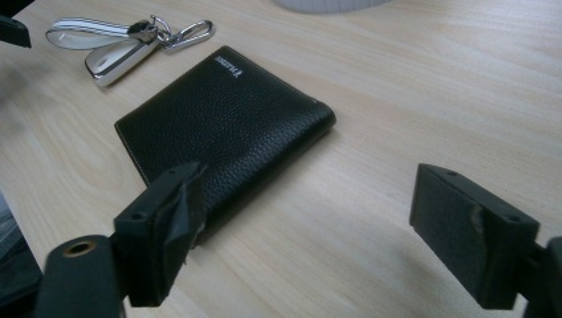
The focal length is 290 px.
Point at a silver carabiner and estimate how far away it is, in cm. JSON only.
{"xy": [198, 32], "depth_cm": 24.7}
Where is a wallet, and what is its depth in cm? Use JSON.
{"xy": [228, 119], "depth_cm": 16.5}
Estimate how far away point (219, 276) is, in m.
0.137
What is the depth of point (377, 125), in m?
0.155
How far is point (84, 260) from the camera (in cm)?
5.7
